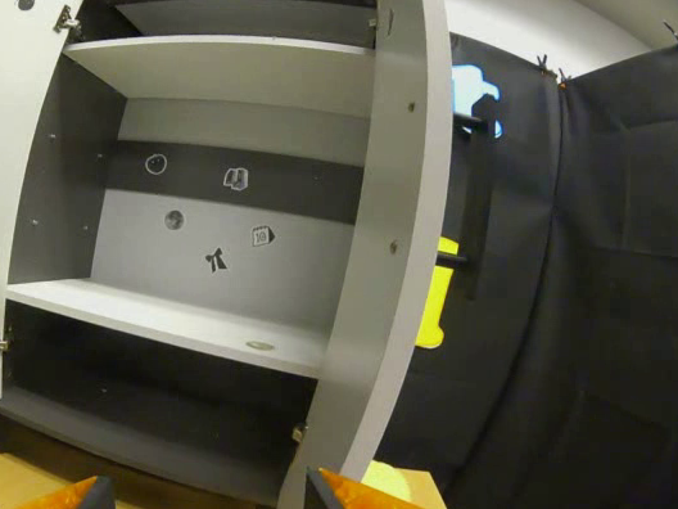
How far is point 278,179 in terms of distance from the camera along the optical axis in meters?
0.694

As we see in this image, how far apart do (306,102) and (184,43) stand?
9.65 inches

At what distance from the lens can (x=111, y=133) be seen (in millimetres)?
654

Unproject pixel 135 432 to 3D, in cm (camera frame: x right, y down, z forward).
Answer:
(-30.8, 32.3, 53.5)

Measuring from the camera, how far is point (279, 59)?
52.0 cm

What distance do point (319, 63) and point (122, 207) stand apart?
0.460m

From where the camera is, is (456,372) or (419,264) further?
(456,372)

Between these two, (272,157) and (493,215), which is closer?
(272,157)

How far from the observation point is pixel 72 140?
54.4 centimetres

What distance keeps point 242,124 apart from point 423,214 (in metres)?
0.566

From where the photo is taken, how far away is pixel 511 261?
1060 millimetres

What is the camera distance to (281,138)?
0.695 metres

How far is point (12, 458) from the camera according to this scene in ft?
1.496

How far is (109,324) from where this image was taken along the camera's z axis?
448 millimetres

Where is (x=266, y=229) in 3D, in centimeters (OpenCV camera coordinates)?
(-12.2, -4.9, 69.3)

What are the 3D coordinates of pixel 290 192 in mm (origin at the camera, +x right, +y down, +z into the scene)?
(-78, -121, 696)

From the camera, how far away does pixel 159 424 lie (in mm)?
586

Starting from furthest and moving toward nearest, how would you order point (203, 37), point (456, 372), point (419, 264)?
point (456, 372) → point (203, 37) → point (419, 264)

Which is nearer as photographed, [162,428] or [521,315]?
[162,428]

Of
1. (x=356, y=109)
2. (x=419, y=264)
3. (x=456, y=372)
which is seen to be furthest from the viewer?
(x=456, y=372)

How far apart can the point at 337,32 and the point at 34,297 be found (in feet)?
2.366

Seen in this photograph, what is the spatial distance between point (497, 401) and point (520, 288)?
34.7 cm

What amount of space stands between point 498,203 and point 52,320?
3.583 ft
